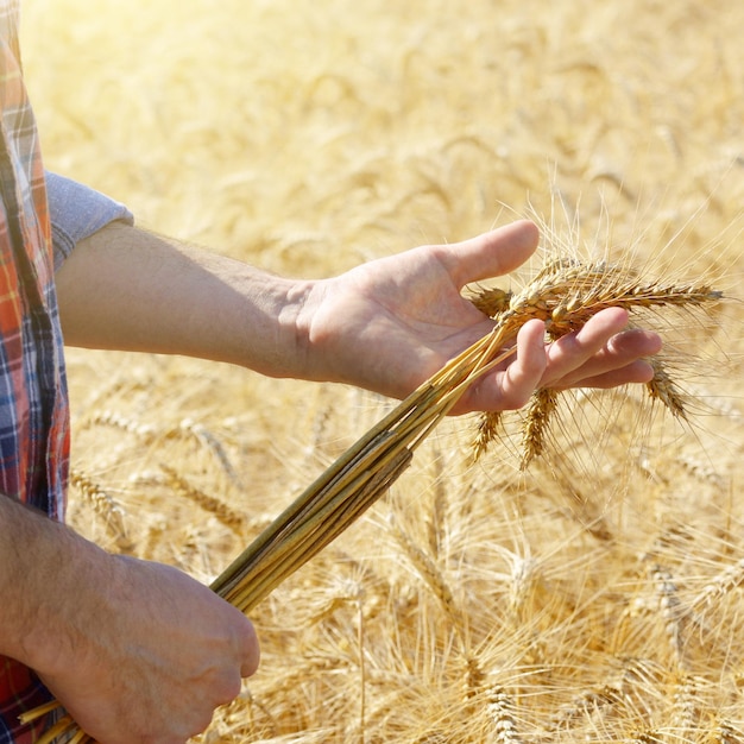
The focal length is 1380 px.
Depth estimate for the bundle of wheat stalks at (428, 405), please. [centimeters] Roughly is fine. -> approx. 66 centimeters
